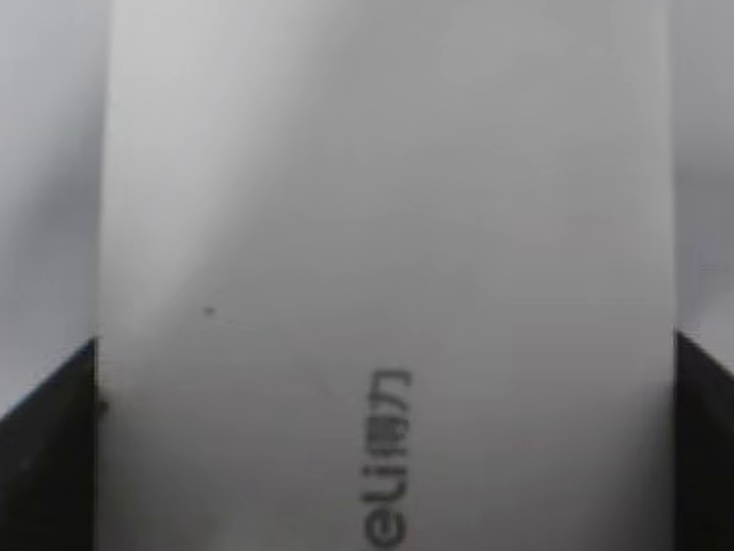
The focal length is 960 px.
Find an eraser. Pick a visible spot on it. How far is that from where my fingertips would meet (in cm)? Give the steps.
Where the fingertips would meet: at (381, 395), depth ≈ 12.1 cm
Eraser: at (383, 291), depth ≈ 10.2 cm
Ahead = object depth - fingertip depth = 10.2 - 12.1 = -1.9 cm
Right of the fingertips ≈ 0.0 cm
Down from the fingertips ≈ -1.5 cm
Distance = √(ahead² + right² + down²) = √((-1.9)² + 0.0² + (-1.5)²) = 2.4 cm
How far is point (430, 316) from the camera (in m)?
0.102
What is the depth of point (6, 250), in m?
0.138
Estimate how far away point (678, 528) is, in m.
0.102
